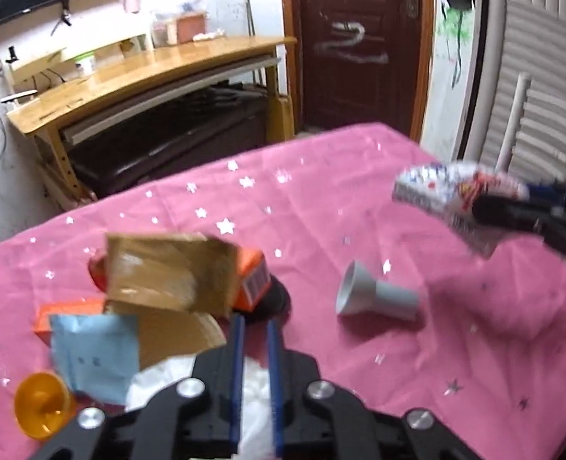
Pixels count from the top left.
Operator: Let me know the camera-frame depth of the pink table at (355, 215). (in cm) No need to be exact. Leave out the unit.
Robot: 27
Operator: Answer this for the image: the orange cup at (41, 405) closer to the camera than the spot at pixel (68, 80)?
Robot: yes
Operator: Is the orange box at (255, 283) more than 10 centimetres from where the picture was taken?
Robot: yes
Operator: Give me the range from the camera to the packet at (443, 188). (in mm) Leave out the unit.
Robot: 159
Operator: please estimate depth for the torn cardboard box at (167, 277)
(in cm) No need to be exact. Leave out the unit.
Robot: 15
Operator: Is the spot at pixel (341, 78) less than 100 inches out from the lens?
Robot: yes
